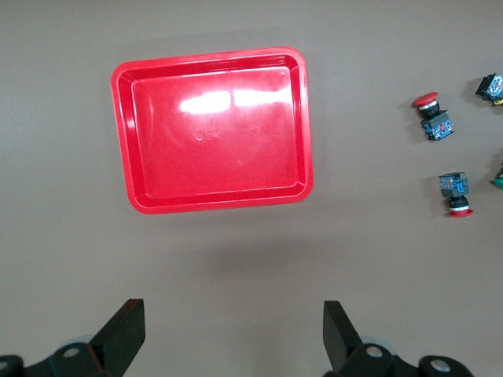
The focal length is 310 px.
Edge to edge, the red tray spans 32.7 cm.
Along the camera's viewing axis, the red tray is 54.8 cm out.
